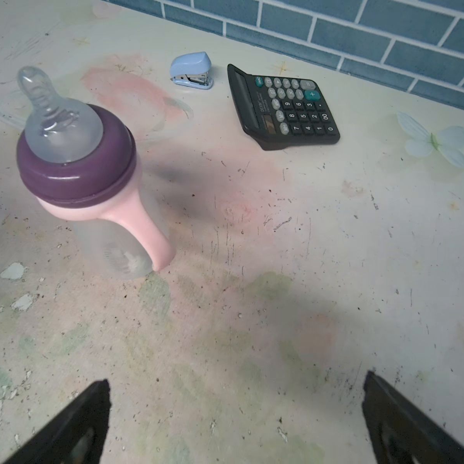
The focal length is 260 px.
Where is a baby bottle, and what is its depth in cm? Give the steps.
Position in the image: (78, 160)
Opposite edges: (45, 209), (131, 134)
Size in pixels = sqrt((131 - 45)**2 + (209 - 134)**2) = 114 px
Physical size ~ 6.8 cm
Depth = focal length * physical size / size in pixels = 260 * 6.8 / 114 = 15.5 cm
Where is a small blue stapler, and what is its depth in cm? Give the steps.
Position in the image: (189, 68)
Opposite edges: (170, 74), (209, 69)
Size in pixels = sqrt((209 - 170)**2 + (74 - 69)**2) = 39 px
Physical size ~ 6.0 cm
Depth = focal length * physical size / size in pixels = 260 * 6.0 / 39 = 40.0 cm
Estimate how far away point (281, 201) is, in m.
0.323
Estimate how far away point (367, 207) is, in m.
0.329
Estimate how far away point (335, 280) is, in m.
0.284
